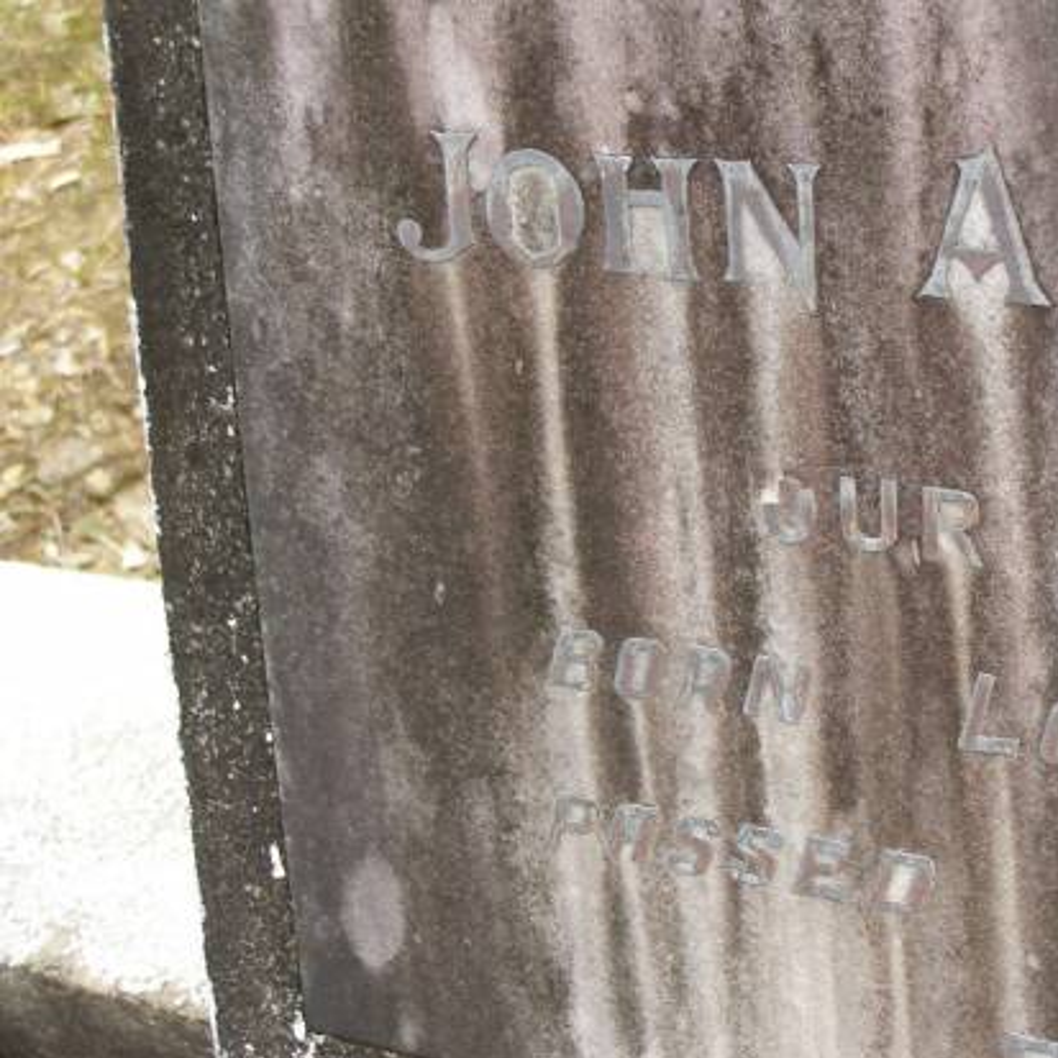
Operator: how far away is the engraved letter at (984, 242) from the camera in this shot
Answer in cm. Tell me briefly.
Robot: Maybe 82.3 centimetres.
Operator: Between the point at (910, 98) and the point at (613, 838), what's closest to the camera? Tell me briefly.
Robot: The point at (910, 98) is nearer.
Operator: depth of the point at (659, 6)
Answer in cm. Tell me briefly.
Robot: That's 85.2 centimetres.
